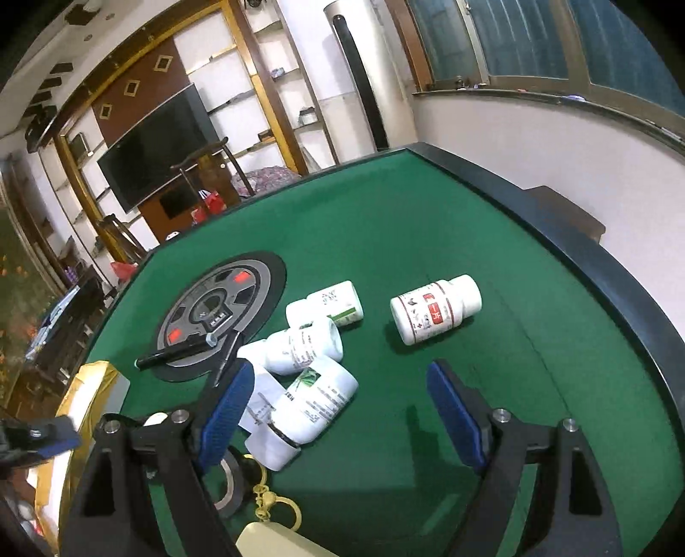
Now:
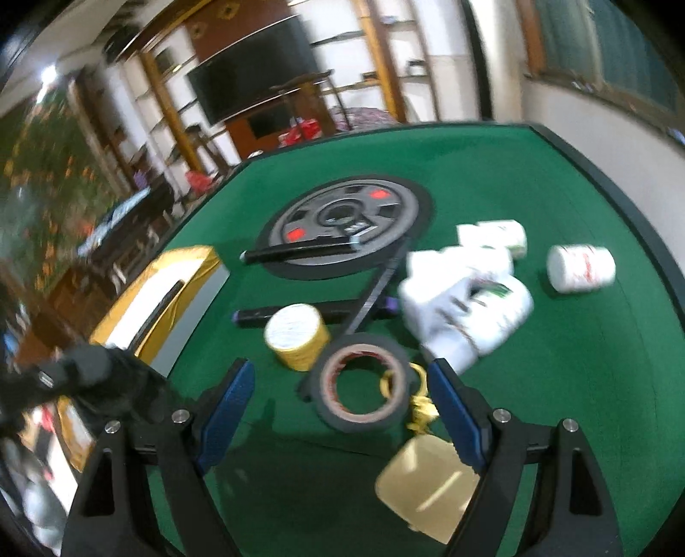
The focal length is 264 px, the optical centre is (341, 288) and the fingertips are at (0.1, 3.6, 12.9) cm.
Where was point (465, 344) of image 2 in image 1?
[278, 440]
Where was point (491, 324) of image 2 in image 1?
[299, 416]
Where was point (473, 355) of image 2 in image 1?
[291, 448]
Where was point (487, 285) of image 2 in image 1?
[304, 370]
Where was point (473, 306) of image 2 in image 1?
[279, 401]
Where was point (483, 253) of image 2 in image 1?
[301, 334]
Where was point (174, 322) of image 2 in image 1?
[92, 432]
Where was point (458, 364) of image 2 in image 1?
[275, 460]
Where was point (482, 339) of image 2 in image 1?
[293, 431]
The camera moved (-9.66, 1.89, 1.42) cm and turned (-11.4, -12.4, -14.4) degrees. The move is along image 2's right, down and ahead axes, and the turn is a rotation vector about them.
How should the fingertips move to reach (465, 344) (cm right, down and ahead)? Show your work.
Match in image 1: (278, 440)
Lens distortion: too large to triangulate
Depth by eye ≈ 13.9 cm
Right of the camera ≈ 7.2 cm
Down from the camera ≈ 3.3 cm
From the fingertips = (right, down, depth) - fingertips = (7.2, 3.3, 13.9) - (0.1, 3.6, 12.9) = (7.1, -0.3, 1.0) cm
Between the fingers? no
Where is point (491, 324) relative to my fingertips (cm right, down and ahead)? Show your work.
Match in image 1: (299, 416)
Lens distortion: too large to triangulate
Depth by eye ≈ 13.9 cm
Right of the camera ≈ 9.1 cm
Down from the camera ≈ 2.2 cm
From the fingertips = (right, down, depth) - fingertips = (9.1, 2.2, 13.9) - (0.1, 3.6, 12.9) = (9.0, -1.4, 1.0) cm
Between the fingers? no
